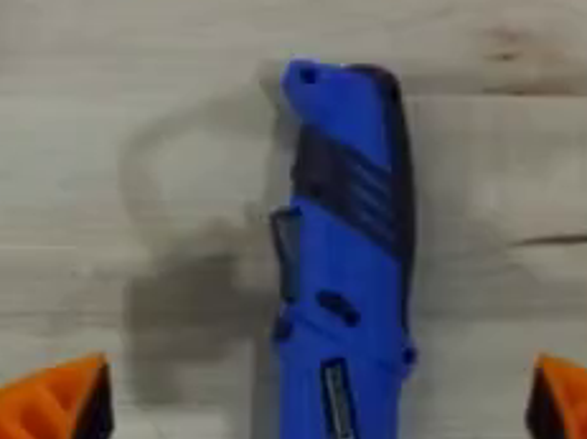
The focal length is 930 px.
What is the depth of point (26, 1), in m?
0.35
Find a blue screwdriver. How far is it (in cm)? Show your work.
Position in the image: (344, 224)
Opposite edges: (278, 356), (415, 356)
Span in the image = 415 - 278 = 137 px
Real span ≈ 5.2 cm
Distance = focal length · real span / span in the image = 930 · 5.2 / 137 = 35.3 cm
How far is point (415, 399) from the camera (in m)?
0.38
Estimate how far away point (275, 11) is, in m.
0.36
